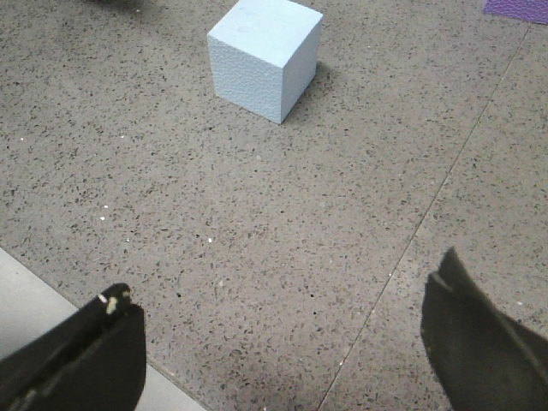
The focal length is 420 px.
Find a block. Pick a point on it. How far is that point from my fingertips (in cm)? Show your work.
Where the fingertips would meet: at (279, 310), depth ≈ 11.7 cm
Block: at (263, 44), depth ≈ 27.8 cm
Ahead = object depth - fingertip depth = 27.8 - 11.7 = 16.1 cm
Right of the fingertips ≈ -1.0 cm
Down from the fingertips ≈ -13.2 cm
Distance = sqrt(ahead^2 + right^2 + down^2) = sqrt(16.1^2 + (-1.0)^2 + (-13.2)^2) = 20.8 cm
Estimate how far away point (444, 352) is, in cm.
10.3
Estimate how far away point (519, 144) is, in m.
0.308
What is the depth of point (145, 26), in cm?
36.9
